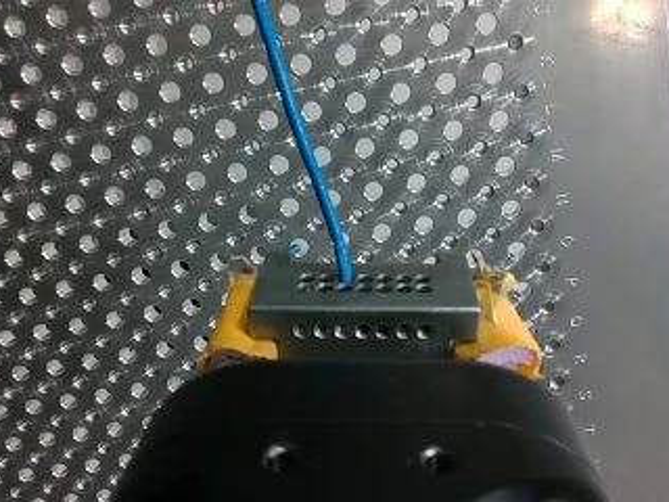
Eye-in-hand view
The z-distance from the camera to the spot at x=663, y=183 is 10.8 in.
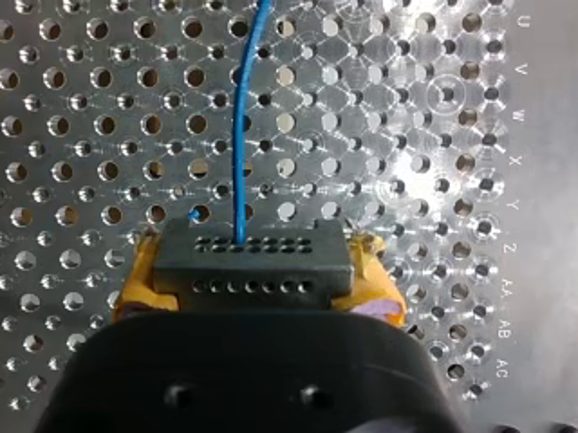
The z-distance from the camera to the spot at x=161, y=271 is 4.5 in.
